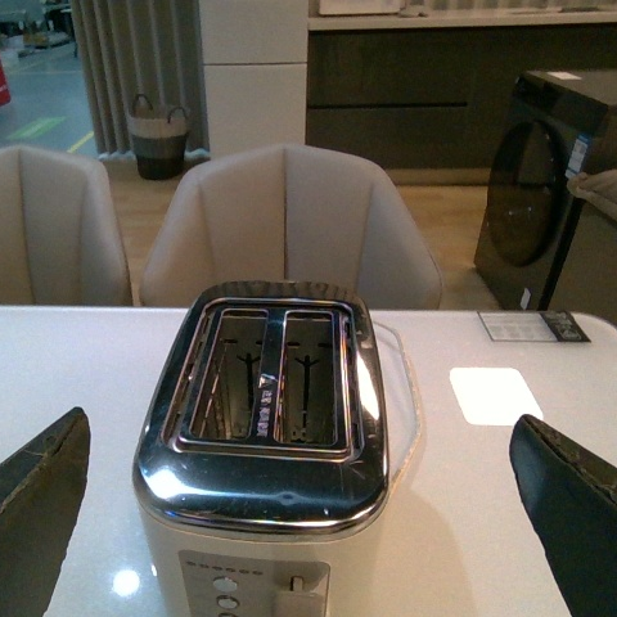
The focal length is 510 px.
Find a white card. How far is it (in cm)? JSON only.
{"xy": [495, 392], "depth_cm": 61.4}
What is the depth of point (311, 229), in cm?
91.9
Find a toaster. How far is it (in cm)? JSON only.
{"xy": [264, 438], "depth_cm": 30.6}
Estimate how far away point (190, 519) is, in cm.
27.0
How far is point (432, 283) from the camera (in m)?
0.825
